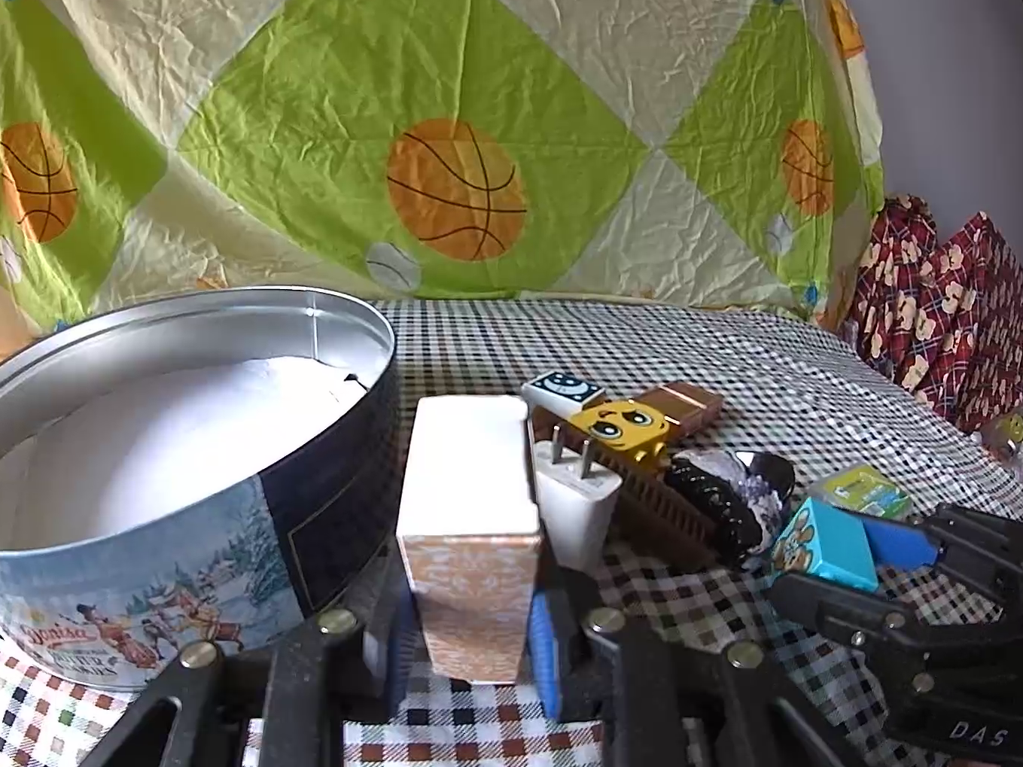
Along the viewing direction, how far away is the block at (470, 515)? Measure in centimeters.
Approx. 8.0 centimeters.
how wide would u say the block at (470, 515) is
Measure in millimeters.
Approx. 25 millimeters.
